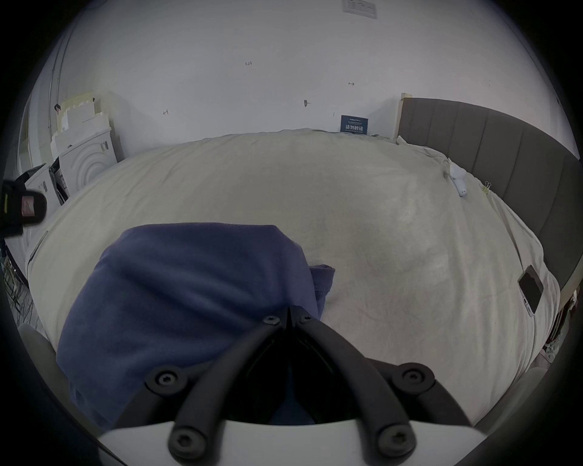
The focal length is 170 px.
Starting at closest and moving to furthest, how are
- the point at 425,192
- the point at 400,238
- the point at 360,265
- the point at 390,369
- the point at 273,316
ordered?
1. the point at 390,369
2. the point at 273,316
3. the point at 360,265
4. the point at 400,238
5. the point at 425,192

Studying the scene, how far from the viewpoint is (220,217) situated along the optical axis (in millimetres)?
219

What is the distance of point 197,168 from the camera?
0.373 metres

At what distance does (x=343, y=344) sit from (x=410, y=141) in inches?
40.53

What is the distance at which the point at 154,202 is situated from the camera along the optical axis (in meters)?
0.257

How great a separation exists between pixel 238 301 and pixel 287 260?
0.145 feet

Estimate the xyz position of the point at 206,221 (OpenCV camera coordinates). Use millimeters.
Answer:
(-114, -16, 213)

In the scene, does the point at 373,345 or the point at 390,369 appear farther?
the point at 373,345

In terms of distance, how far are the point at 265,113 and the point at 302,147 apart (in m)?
0.660

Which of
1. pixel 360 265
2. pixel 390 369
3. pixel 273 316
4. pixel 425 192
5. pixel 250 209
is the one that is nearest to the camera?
pixel 390 369

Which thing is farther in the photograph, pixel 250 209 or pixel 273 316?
pixel 250 209

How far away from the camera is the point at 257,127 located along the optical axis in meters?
0.944

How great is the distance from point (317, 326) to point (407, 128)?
1086 millimetres

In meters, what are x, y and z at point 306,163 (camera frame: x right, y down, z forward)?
(0.033, -0.154, 0.359)

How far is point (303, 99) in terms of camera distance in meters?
0.832

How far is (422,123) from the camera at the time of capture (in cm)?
56.7

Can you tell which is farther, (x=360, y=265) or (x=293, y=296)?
(x=360, y=265)

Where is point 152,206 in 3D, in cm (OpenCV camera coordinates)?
(-25.6, -5.0, 24.8)

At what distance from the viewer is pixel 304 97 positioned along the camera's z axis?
2.692ft

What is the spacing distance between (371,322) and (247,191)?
9.64 inches

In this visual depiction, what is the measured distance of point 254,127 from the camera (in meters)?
0.942

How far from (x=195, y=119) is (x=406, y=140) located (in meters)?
1.318

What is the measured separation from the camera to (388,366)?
2.00 inches
